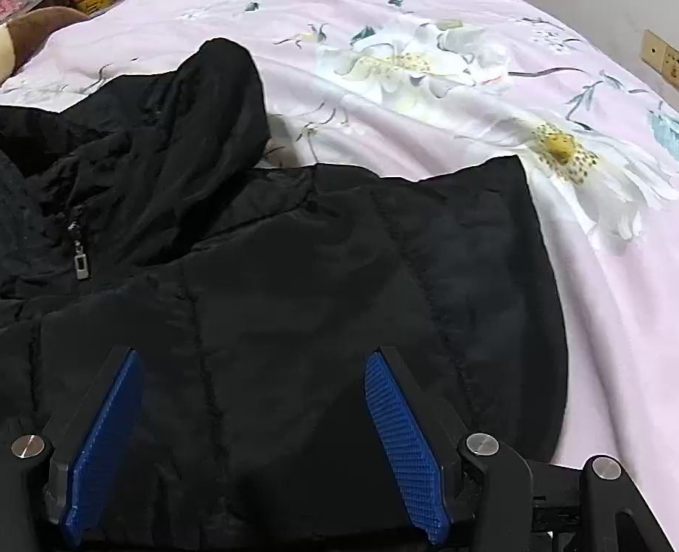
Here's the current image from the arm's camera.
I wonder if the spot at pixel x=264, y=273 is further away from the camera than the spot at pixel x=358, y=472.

Yes

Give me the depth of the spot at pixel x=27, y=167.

0.341 meters

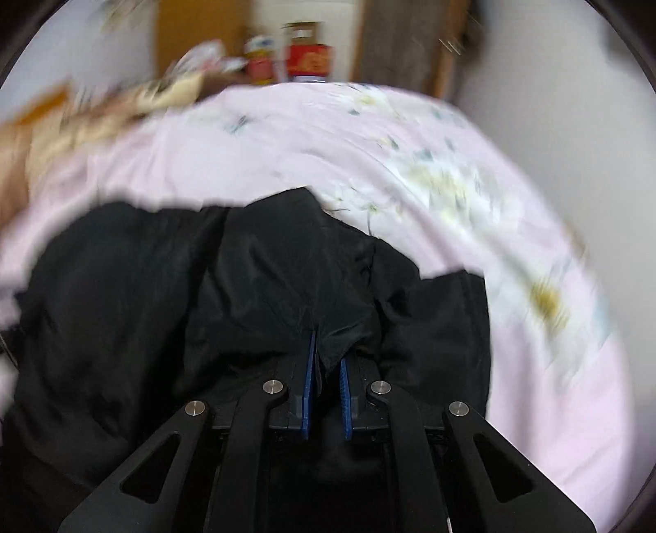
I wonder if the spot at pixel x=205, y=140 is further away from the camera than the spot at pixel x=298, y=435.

Yes

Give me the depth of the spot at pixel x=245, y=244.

0.148 meters

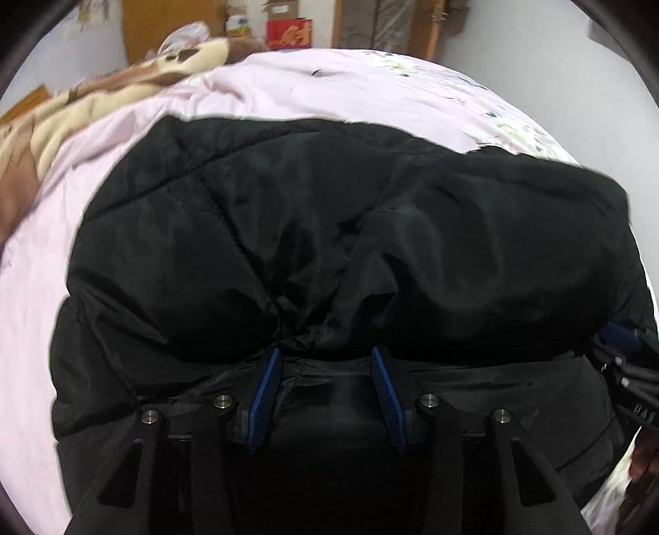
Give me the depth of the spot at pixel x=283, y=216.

0.109 meters

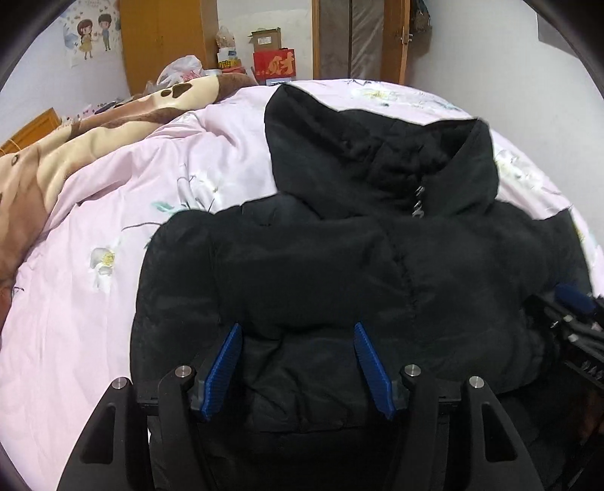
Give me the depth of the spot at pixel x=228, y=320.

0.113 meters

